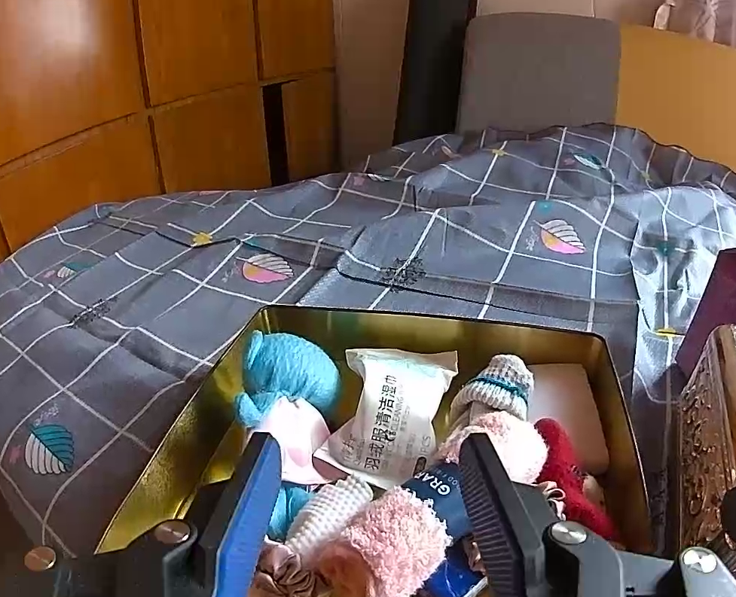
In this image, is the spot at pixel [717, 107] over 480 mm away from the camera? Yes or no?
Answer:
Yes
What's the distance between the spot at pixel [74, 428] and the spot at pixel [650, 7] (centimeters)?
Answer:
Best guess: 145.7 cm.
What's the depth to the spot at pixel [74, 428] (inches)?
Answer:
Looks like 12.7 in.
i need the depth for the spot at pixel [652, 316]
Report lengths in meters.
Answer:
The spot at pixel [652, 316] sits about 0.428 m away.
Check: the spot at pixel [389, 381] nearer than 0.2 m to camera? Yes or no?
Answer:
No
